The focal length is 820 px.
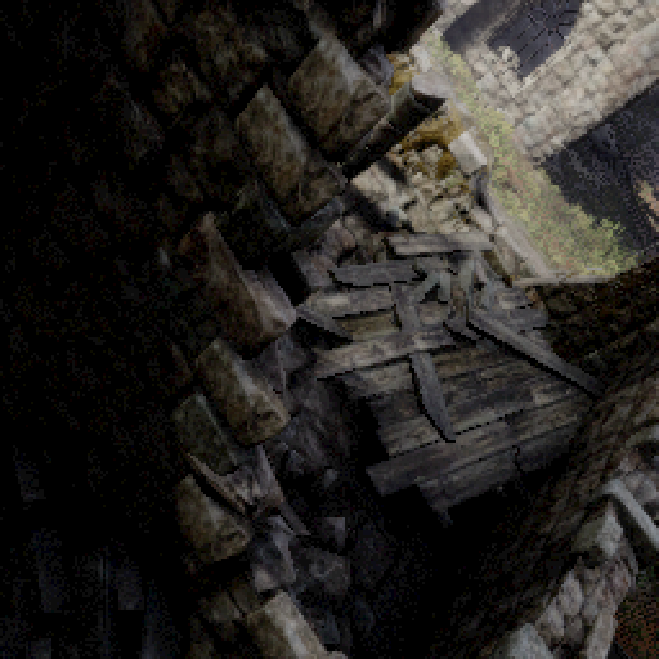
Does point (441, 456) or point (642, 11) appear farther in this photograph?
point (642, 11)

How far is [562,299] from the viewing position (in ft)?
45.3

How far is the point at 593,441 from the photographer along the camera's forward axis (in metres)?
10.8

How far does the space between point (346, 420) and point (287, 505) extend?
223 cm

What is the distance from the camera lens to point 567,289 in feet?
45.0

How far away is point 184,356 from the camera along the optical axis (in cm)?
517

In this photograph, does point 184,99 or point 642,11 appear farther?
point 642,11

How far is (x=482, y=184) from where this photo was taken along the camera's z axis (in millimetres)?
14414

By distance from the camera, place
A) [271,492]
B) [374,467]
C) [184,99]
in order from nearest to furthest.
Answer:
1. [184,99]
2. [271,492]
3. [374,467]

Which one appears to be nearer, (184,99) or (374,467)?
(184,99)

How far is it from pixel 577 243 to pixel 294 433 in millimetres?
17522

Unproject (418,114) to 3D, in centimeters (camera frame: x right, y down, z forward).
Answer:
(121, -297, 1133)

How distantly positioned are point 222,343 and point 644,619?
43.6 ft

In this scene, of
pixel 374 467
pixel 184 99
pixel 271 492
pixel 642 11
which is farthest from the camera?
pixel 642 11

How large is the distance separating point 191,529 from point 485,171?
1017 centimetres

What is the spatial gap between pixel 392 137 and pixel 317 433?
4.61m

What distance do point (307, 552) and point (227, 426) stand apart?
8.73 ft

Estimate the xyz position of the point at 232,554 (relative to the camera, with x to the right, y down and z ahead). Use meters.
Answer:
(-0.63, 1.46, 5.39)

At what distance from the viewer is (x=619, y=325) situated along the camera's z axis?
13478 mm

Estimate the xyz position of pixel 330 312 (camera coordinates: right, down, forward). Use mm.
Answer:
(8, -227, 10692)

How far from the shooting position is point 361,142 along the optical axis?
4.42 meters

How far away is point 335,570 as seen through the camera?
7.41 metres

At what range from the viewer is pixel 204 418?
17.0 ft
